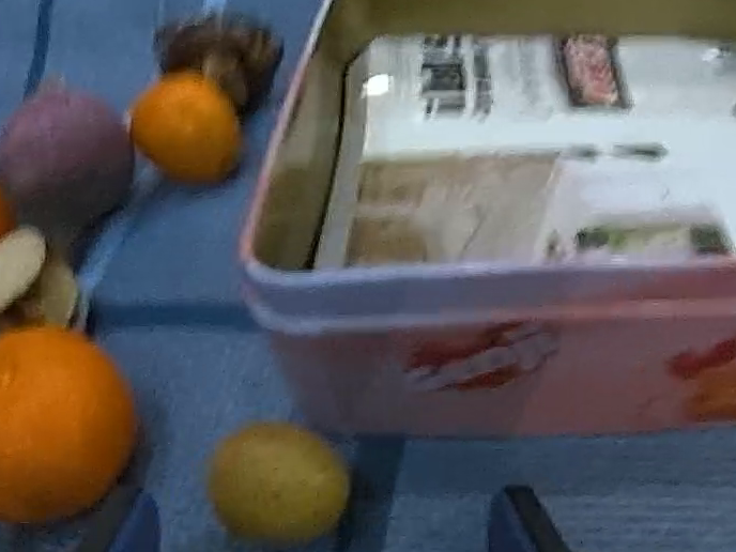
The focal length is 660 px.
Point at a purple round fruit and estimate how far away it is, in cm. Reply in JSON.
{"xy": [64, 159], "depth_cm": 18.7}
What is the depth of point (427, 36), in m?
0.22
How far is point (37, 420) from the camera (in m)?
0.13
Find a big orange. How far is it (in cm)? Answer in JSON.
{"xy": [39, 423], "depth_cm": 12.6}
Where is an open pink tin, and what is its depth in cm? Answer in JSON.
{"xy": [658, 351], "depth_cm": 10.7}
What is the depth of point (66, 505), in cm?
13.2
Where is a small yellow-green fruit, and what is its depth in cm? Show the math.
Position in the image: (278, 480)
Opposite edges: (207, 485), (351, 485)
Span in the image = 351 - 207 = 144 px
Physical span ≈ 2.7 cm
Depth = focal length * physical span / span in the image = 660 * 2.7 / 144 = 12.4 cm
